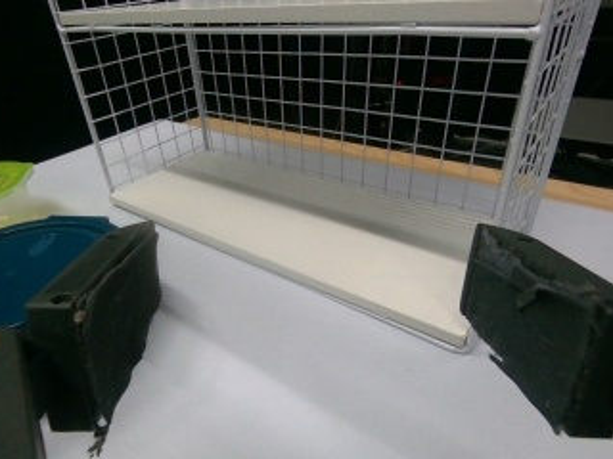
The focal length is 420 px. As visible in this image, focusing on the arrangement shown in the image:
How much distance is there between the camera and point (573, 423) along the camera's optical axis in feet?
0.24

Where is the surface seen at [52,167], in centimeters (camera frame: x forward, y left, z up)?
(56.3, 36.4, 8.9)

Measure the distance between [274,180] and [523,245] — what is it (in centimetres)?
38.7

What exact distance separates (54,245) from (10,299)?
0.05m

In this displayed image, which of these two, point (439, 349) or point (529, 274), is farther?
point (439, 349)

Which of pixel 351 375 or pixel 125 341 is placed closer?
pixel 125 341

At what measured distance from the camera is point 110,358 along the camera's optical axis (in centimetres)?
7.2

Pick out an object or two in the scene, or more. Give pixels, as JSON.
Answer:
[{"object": "white wire rack", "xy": [324, 144]}]

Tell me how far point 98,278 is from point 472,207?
396 millimetres

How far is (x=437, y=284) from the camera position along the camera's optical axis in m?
0.31

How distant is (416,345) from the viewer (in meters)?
0.28

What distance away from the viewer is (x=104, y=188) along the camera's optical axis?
498 millimetres

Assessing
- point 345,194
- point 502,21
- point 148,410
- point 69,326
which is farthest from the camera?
point 345,194

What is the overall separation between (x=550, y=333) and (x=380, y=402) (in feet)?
0.61

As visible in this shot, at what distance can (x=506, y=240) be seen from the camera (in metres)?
0.09

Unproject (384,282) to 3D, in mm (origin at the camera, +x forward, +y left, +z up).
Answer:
(309, -56, -39)

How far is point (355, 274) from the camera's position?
1.047ft

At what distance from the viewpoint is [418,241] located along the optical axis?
0.35 m
